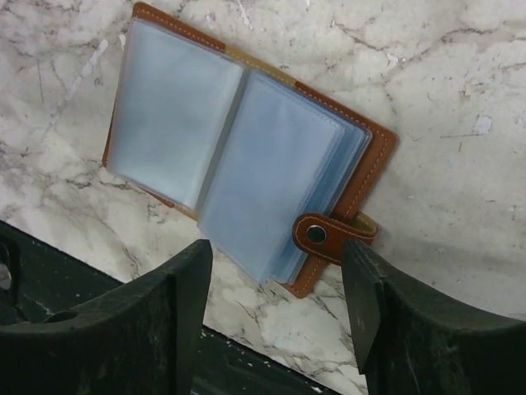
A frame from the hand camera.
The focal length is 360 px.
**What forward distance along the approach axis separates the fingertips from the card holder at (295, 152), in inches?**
1.9

